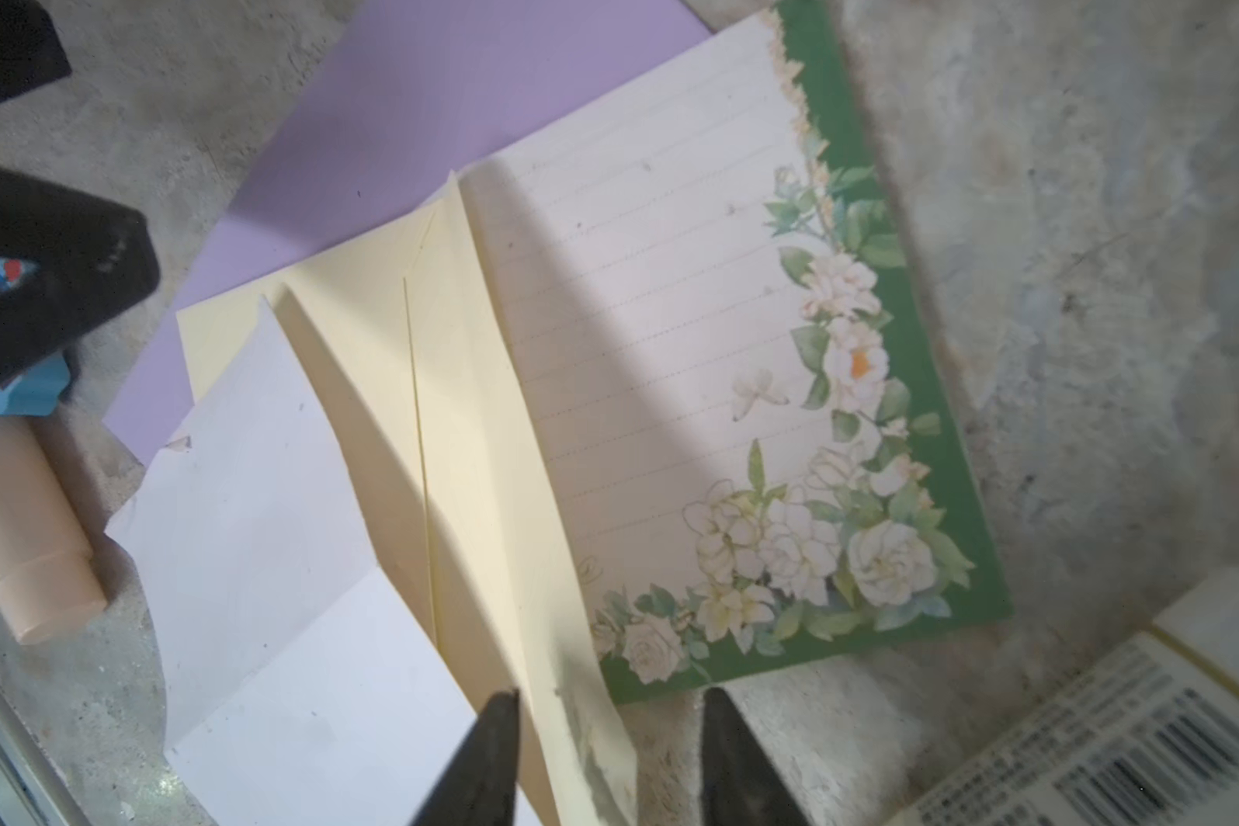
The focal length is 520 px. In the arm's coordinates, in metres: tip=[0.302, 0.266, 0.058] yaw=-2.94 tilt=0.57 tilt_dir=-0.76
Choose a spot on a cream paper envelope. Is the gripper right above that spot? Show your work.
Cream paper envelope: pixel (383, 311)
Going straight down, the gripper lands at: (640, 645)
Gap right in the image ≈ -0.077 m
Gap up in the image ≈ 0.080 m
Image right, in the arm's axes = (cos(yaw), sin(yaw)) = (cos(-2.94), sin(-2.94)) = (-0.980, -0.200)
Image up, in the arm's axes = (-sin(yaw), cos(yaw)) = (0.200, -0.980)
Move = gap right * image right + gap up * image up = -0.077 * (-0.980, -0.200) + 0.080 * (0.200, -0.980) = (0.091, -0.063) m
Goal = tip + move = (0.302, 0.266) + (0.091, -0.063) = (0.393, 0.203) m
Length of the move = sqrt(0.091^2 + (-0.063)^2) = 0.111 m
Lined up (within 0.02 m)? 0.111 >= 0.02, so no
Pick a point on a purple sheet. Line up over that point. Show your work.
Purple sheet: pixel (508, 20)
Going straight down, the gripper lands at: (640, 645)
Gap right in the image ≈ -0.035 m
Gap up in the image ≈ 0.147 m
Image right, in the arm's axes = (cos(yaw), sin(yaw)) = (cos(-2.94), sin(-2.94)) = (-0.980, -0.200)
Image up, in the arm's axes = (-sin(yaw), cos(yaw)) = (0.200, -0.980)
Move = gap right * image right + gap up * image up = -0.035 * (-0.980, -0.200) + 0.147 * (0.200, -0.980) = (0.064, -0.137) m
Goal = tip + move = (0.302, 0.266) + (0.064, -0.137) = (0.366, 0.129) m
Length of the move = sqrt(0.064^2 + (-0.137)^2) = 0.151 m
Lined up to begin with (within 0.02 m)? 0.151 >= 0.02, so no
